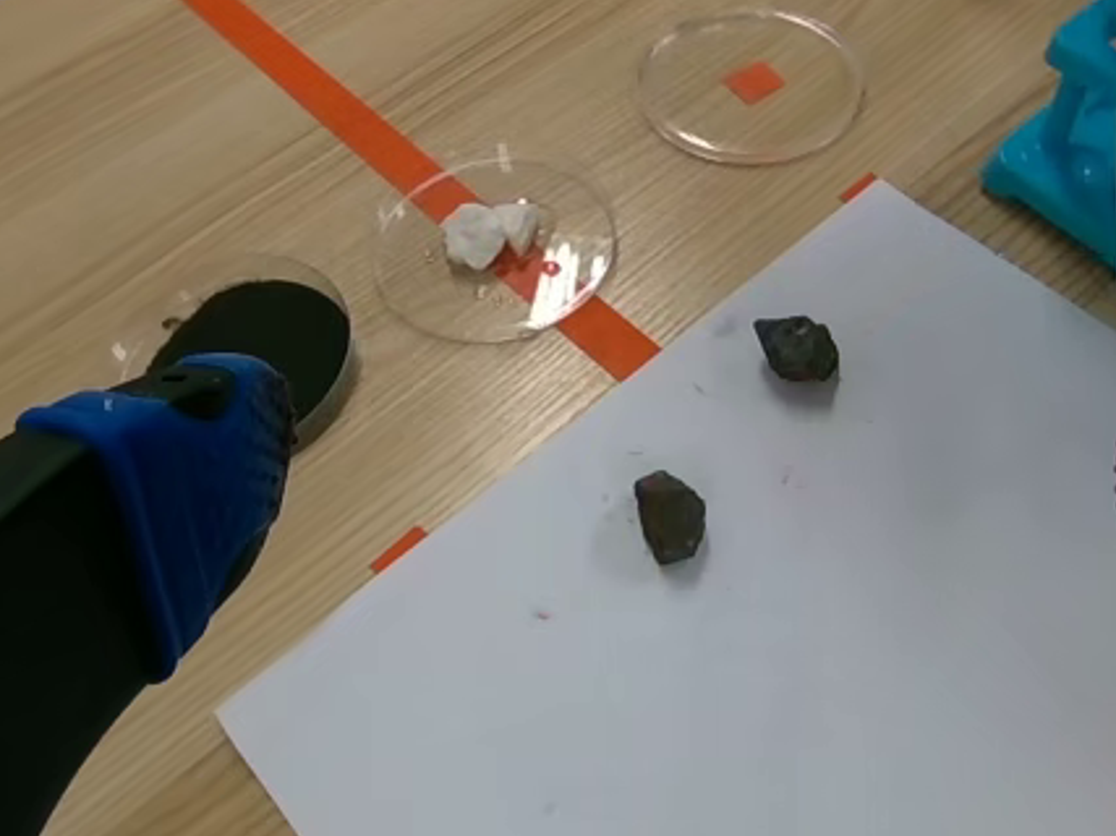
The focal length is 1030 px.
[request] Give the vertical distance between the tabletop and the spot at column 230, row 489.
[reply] 19.9 centimeters
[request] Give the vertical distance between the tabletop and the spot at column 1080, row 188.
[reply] 1.7 centimeters
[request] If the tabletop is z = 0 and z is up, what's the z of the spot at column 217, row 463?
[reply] 20.3 centimeters
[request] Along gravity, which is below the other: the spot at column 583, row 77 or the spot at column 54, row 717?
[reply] the spot at column 583, row 77
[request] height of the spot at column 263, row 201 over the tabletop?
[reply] 0.0 centimeters
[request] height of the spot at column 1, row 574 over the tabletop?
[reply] 22.2 centimeters
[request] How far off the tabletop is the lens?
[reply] 29.0 centimeters
